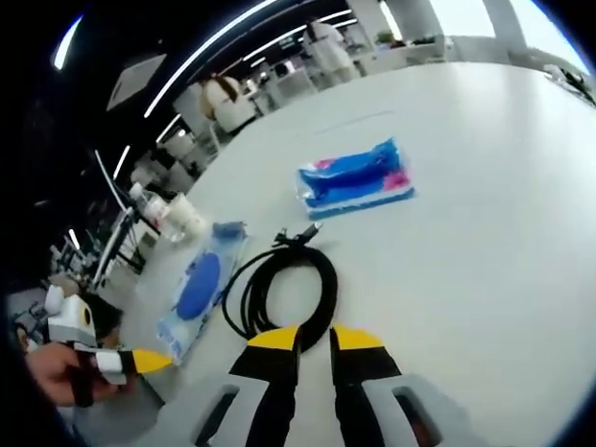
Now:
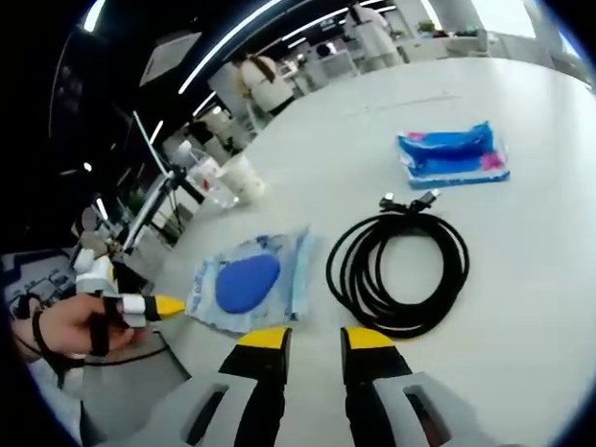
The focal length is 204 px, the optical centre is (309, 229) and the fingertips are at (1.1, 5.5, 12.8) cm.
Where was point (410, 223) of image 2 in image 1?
[297, 255]
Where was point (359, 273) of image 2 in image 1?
[254, 304]
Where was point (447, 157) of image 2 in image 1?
[350, 183]
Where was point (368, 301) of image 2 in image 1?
[259, 328]
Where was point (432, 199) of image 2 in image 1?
[314, 232]
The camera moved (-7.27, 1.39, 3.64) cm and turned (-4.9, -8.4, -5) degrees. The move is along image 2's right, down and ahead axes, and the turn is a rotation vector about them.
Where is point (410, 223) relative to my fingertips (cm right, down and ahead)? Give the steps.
In image 1: (297, 255)
Lens distortion: too large to triangulate
Depth by eye ≈ 16.4 cm
Right of the camera ≈ 8.8 cm
Down from the camera ≈ -0.6 cm
Offset = (right, down, depth) - fingertips = (8.8, -0.6, 16.4) - (1.1, 5.5, 12.8) = (7.7, -6.1, 3.6) cm
Is that point where the fingertips would close? no
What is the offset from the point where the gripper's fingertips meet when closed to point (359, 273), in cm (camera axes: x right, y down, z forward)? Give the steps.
In image 1: (254, 304)
Lens distortion: too large to triangulate
Depth by eye ≈ 16.3 cm
Right of the camera ≈ 4.1 cm
Down from the camera ≈ 3.7 cm
Offset = (right, down, depth) - fingertips = (4.1, 3.7, 16.3) - (1.1, 5.5, 12.8) = (3.0, -1.8, 3.5) cm
Is that point where the fingertips would close? no
